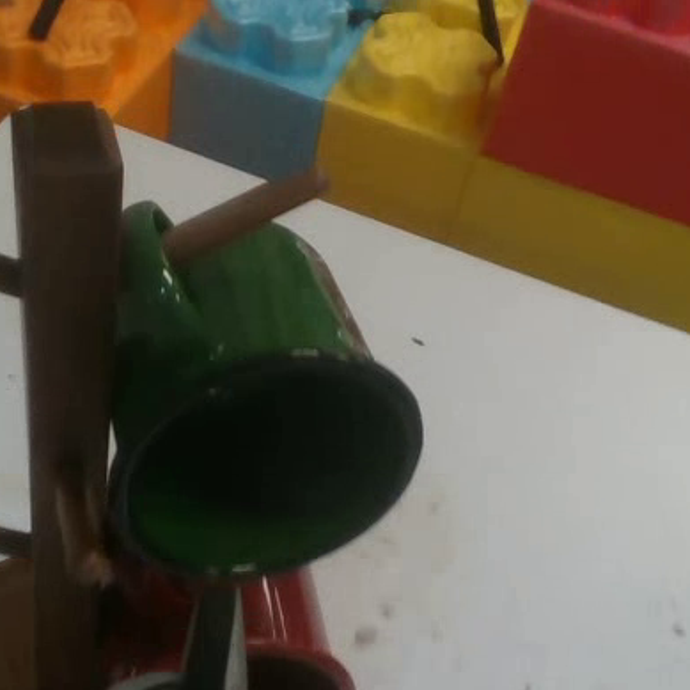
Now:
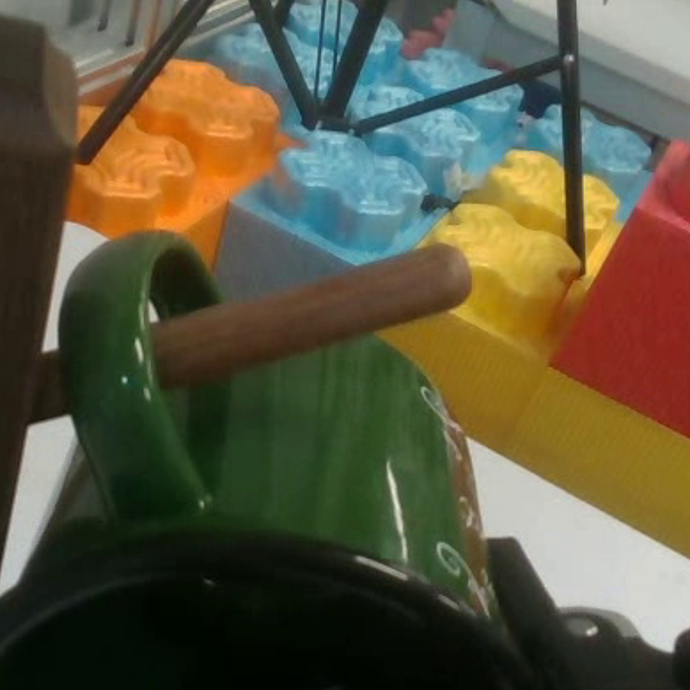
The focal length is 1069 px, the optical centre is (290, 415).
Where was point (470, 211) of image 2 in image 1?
[392, 21]
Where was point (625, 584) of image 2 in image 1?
[548, 330]
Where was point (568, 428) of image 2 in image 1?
[503, 207]
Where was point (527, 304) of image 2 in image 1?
[453, 101]
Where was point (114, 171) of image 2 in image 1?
[68, 42]
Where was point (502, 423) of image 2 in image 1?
[447, 212]
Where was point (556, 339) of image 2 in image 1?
[483, 129]
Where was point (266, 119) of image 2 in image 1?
out of view
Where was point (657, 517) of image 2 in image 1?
[588, 271]
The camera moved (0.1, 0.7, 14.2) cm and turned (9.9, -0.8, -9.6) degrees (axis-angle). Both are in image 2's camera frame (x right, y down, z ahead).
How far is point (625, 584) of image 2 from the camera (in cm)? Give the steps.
Same point in image 1: (548, 330)
Lens distortion: small
Without the rotation = (548, 330) rotated by (-9.9, 0.8, 9.6) degrees = (560, 560)
Disparity in x = 560 - 625 = -65 px
Pixels from centre = 560 - 290 = 270 px
Depth = (focal length × move right - pixels from centre × move ahead) / disparity = (1069 × 0.1 - 270 × 14.2) / (-65) = (106.9 - 3834) / (-65) = -3727.1 / (-65) = 57.3 cm
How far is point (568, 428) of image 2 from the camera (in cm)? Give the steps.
Same point in image 1: (503, 207)
Lens distortion: small
Without the rotation = (503, 207) rotated by (-9.9, 0.8, 9.6) degrees = (531, 432)
Disparity in x = 531 - 568 = -37 px
Pixels from centre = 531 - 290 = 241 px
Depth = (focal length × move right - pixels from centre × move ahead) / disparity = (1069 × 0.1 - 241 × 14.2) / (-37) = (106.9 - 3422.2) / (-37) = -3315.3 / (-37) = 89.6 cm
